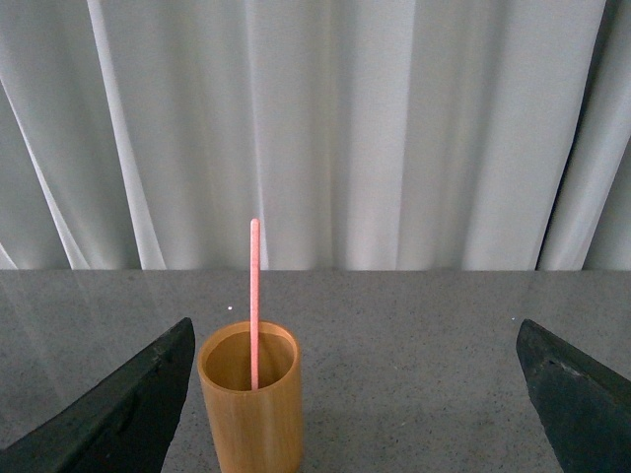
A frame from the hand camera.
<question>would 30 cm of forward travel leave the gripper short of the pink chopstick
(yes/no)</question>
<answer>no</answer>
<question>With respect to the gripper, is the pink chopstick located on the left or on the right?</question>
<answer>left</answer>
